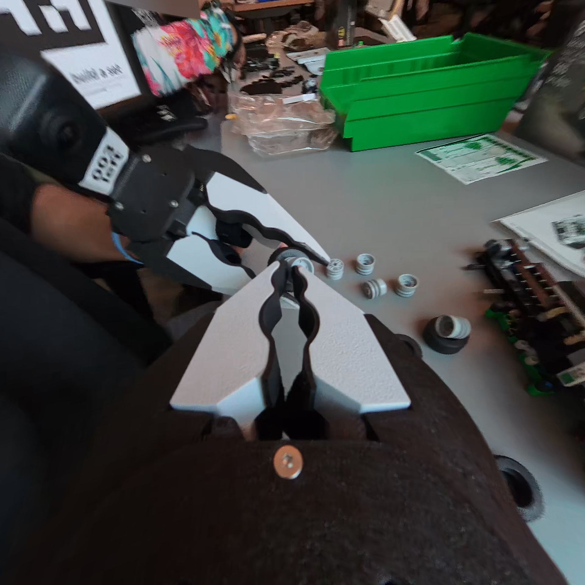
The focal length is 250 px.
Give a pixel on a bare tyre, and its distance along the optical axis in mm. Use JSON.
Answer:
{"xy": [519, 494], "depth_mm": 141}

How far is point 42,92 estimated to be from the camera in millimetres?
102

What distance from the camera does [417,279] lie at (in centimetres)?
23.1

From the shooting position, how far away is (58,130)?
11.6 cm

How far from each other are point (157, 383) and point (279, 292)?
0.07 meters

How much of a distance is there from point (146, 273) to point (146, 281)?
6.1 centimetres

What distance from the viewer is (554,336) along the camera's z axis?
16.5 cm

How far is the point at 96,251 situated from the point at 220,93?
3.039 feet

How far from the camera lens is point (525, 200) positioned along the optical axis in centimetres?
31.4

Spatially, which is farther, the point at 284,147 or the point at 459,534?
the point at 284,147

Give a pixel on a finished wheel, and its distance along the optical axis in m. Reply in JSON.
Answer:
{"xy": [446, 332], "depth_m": 0.192}

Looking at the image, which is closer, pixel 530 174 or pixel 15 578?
pixel 15 578

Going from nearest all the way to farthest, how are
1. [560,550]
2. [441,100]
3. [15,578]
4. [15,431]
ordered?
[15,578], [560,550], [15,431], [441,100]

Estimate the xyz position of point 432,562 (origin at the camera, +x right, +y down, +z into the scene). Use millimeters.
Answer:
(22, 42, 38)

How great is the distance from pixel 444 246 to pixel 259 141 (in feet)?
1.21

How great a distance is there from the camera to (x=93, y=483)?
0.05 meters

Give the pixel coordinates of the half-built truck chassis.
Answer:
[538, 300]

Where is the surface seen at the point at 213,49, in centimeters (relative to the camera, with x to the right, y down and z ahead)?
(-21.3, -65.7, 66.2)

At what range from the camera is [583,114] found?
1.100 feet

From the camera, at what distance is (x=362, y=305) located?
235mm
